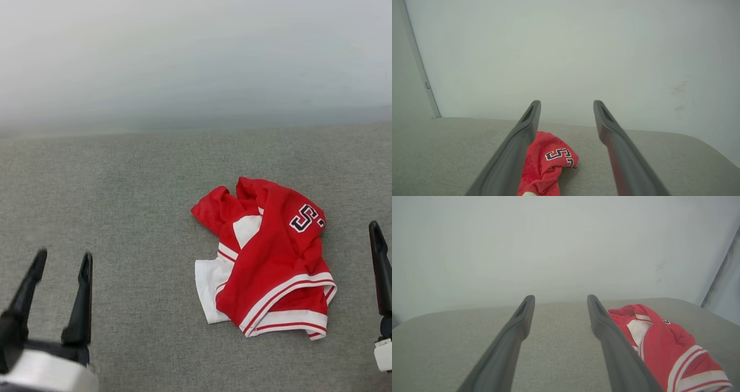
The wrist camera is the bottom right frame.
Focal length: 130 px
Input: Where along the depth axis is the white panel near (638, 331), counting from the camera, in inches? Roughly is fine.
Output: 11 in
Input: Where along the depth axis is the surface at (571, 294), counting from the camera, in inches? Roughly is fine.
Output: 27 in
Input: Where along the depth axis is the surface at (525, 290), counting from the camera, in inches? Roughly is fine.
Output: 25 in
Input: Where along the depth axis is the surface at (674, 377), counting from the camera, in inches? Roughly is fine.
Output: 8 in
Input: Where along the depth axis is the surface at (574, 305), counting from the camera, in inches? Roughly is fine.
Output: 19 in
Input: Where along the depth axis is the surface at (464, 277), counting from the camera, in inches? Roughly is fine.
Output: 22 in
